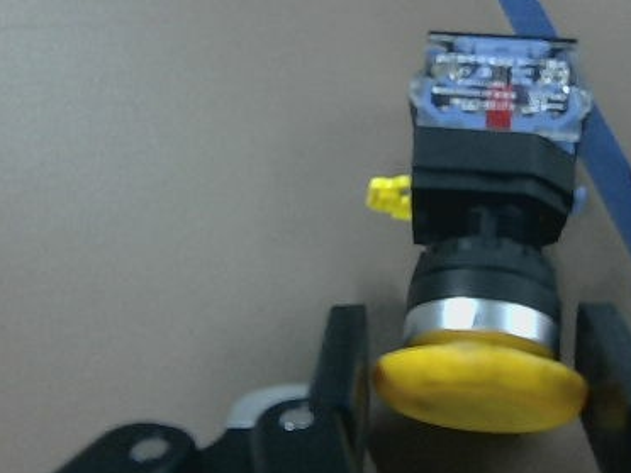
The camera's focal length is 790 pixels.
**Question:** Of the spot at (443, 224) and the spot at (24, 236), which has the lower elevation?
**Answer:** the spot at (24, 236)

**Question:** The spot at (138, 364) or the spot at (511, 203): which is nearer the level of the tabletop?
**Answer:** the spot at (138, 364)

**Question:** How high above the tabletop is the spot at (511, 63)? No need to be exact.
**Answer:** 3 centimetres

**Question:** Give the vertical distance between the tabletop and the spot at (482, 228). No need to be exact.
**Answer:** 3 centimetres

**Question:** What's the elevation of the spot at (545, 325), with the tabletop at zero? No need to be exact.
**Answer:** 3 centimetres

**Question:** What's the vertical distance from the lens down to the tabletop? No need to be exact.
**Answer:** 17 centimetres

